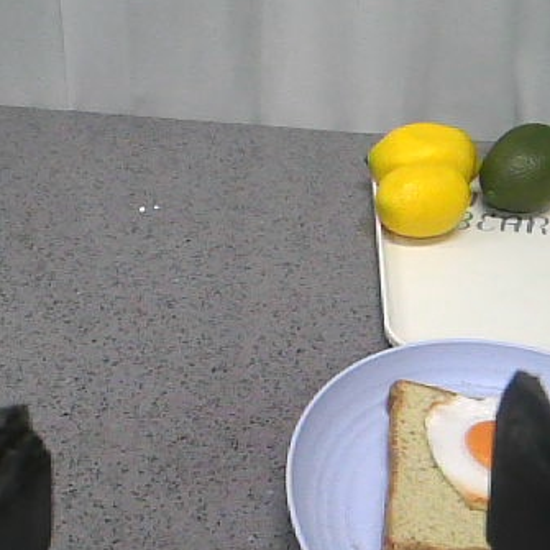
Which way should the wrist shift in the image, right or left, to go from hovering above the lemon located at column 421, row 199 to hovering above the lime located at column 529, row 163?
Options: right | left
right
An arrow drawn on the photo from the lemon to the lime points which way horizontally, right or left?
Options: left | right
right
